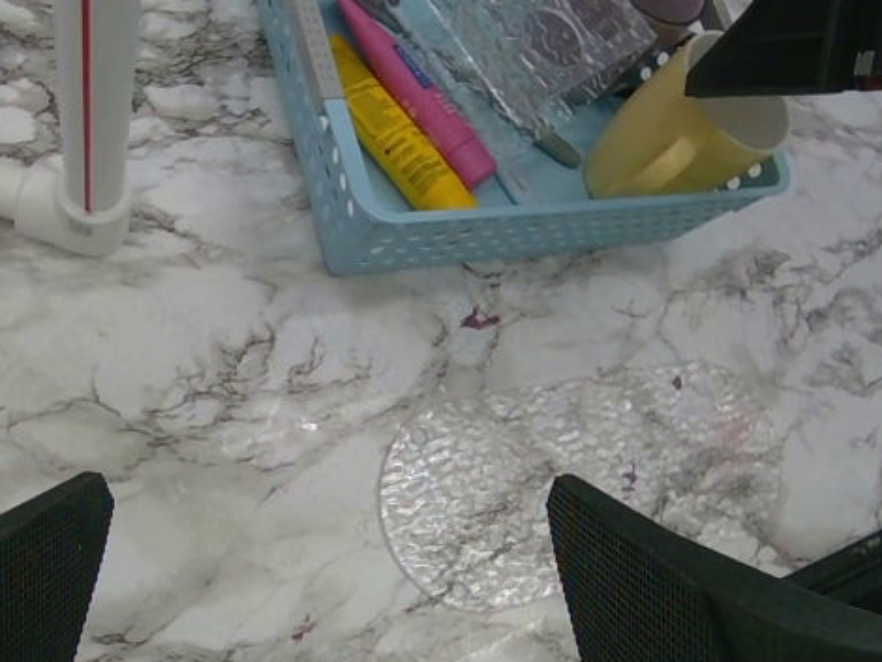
- If the yellow mug were pushed directly away from the centre of the photo, which way would it move in the image, right or left?
A) right
B) left
- A) right
- If the yellow mug rolls and bumps the yellow tube located at column 389, row 135, does the yellow tube located at column 389, row 135 get pushed right or left as the camera sees it?
A) left
B) right
- A) left
